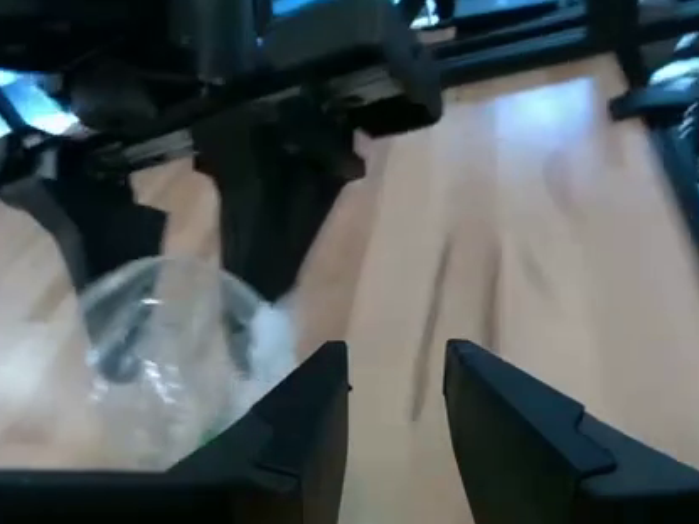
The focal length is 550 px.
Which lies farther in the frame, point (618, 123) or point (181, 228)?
point (181, 228)

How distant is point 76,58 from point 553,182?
0.31 metres

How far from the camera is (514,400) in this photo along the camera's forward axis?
7.7 centimetres

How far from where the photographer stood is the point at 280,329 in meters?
0.18

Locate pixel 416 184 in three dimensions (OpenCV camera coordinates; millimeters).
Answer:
(52, -60, 424)

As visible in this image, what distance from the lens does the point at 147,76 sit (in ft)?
0.56

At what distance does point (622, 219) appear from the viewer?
1.078ft

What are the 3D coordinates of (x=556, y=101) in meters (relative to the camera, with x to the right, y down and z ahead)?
(0.171, -0.132, 0.458)

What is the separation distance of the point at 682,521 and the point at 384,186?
0.40 metres

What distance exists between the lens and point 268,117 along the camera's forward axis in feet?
0.53

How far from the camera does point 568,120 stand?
43.0 centimetres

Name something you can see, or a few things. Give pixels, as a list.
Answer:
- bag (167,327)

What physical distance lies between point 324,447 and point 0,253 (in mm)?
619

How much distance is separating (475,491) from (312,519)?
3.2cm

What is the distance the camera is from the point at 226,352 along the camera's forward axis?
0.565 ft

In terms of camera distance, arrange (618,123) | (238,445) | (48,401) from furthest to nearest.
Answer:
(618,123) > (48,401) > (238,445)

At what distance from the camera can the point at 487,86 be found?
1.699 ft

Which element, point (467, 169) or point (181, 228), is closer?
point (467, 169)
